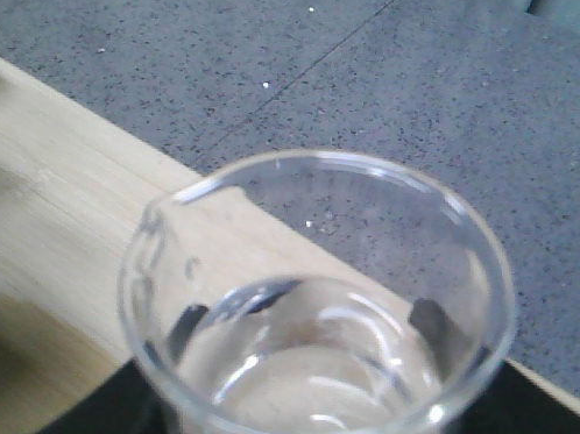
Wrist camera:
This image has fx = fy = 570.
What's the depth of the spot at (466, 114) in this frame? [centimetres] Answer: 33.4 cm
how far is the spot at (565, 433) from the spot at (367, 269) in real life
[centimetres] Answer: 5.7 cm
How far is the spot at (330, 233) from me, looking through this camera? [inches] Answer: 4.9 in
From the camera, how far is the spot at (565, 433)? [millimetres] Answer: 70 mm
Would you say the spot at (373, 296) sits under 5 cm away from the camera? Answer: no
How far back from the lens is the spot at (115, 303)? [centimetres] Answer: 19.8 cm
